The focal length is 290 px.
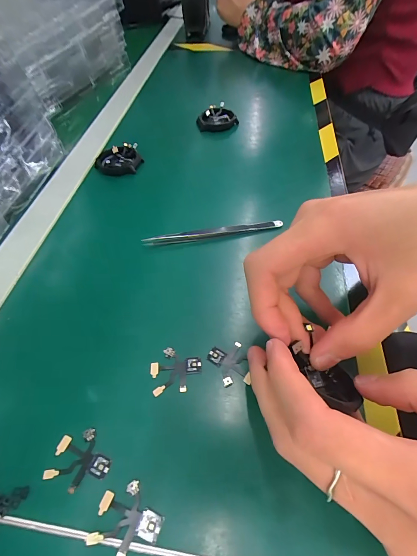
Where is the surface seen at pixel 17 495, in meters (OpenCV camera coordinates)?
(-0.108, 0.123, 0.165)

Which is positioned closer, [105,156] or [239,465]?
[239,465]

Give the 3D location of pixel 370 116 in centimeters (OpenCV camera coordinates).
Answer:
(35.1, -35.1, 63.1)

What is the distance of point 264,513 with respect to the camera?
0.516ft

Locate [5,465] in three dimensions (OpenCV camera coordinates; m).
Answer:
(-0.123, 0.113, 0.175)

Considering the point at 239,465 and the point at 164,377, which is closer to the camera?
the point at 239,465

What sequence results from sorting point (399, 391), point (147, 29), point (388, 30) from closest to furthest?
1. point (399, 391)
2. point (388, 30)
3. point (147, 29)

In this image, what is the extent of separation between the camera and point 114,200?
0.587 metres

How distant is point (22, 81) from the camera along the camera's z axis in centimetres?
32.1

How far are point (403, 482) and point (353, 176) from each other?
761mm

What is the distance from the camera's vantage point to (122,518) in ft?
0.510

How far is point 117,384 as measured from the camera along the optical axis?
0.661ft

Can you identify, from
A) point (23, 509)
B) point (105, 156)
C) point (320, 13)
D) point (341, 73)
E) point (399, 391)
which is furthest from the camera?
point (341, 73)

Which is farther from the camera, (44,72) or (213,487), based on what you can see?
(44,72)

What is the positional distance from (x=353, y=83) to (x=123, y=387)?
2.269ft

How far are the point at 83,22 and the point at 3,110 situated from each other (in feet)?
0.884

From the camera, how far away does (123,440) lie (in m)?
0.179

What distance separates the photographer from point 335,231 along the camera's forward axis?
0.134 metres

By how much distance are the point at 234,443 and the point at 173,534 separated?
54 mm

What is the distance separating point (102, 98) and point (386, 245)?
0.591m

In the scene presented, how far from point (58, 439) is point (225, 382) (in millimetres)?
110

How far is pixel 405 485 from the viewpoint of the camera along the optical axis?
0.091 metres

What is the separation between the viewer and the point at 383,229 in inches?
5.26
